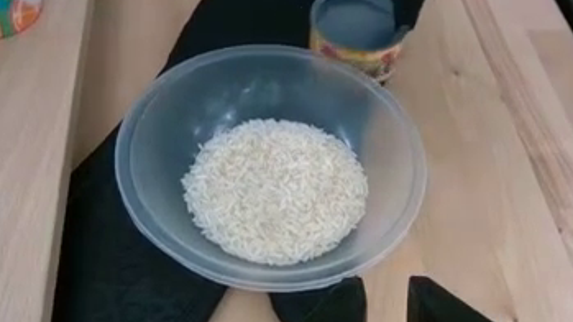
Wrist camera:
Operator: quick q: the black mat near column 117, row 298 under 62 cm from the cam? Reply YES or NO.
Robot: YES
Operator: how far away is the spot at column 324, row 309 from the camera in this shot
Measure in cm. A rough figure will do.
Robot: 9 cm
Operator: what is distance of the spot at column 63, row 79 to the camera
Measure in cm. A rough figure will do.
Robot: 32 cm
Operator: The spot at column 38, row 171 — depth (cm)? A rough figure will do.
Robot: 28 cm
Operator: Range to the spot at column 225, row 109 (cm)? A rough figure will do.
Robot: 33 cm
